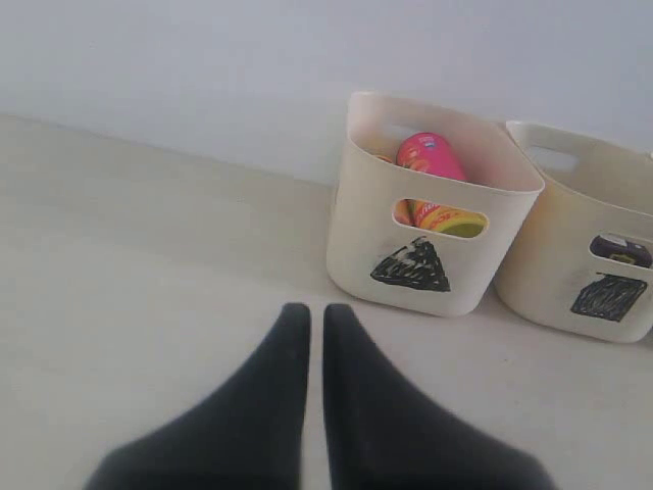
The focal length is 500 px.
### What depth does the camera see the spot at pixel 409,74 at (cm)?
~61.0 centimeters

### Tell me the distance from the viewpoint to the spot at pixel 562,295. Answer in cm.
~47.4 centimeters

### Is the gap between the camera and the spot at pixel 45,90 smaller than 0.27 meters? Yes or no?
No

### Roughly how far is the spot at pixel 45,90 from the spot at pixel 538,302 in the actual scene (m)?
~0.634 meters

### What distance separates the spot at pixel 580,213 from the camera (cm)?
~43.2 centimeters

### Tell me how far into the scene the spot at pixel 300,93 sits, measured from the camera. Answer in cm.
~63.0 centimeters

